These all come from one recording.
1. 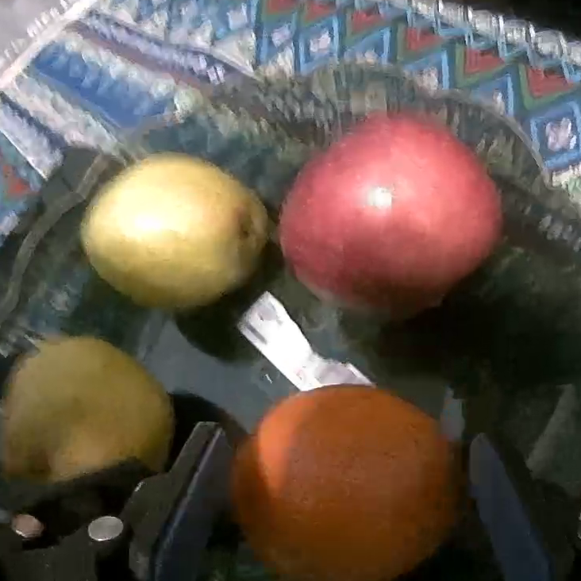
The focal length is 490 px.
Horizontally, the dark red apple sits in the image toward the right.
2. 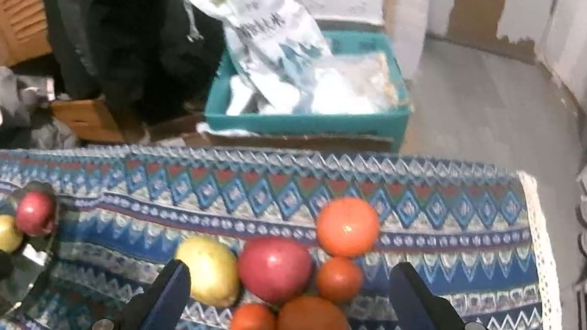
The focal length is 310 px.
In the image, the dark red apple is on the left.
